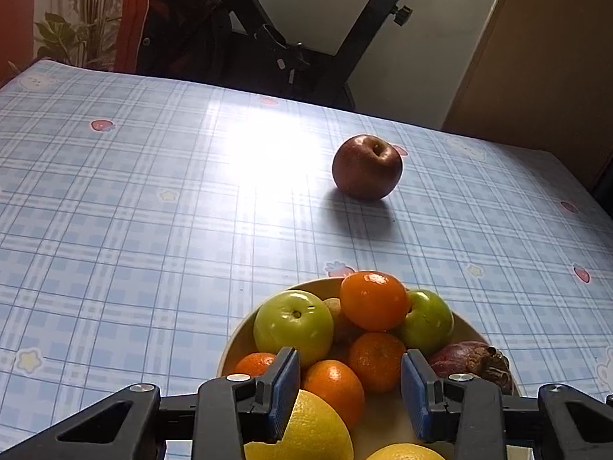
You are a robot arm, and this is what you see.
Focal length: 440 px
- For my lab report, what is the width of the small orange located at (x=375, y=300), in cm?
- 4.3 centimetres
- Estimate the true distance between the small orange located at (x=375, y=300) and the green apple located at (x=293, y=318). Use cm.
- 5.1 centimetres
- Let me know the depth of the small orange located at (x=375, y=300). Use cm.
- 26.4 centimetres
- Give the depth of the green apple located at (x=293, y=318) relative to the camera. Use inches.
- 9.7 inches
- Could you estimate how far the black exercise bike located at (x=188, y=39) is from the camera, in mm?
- 1096 millimetres
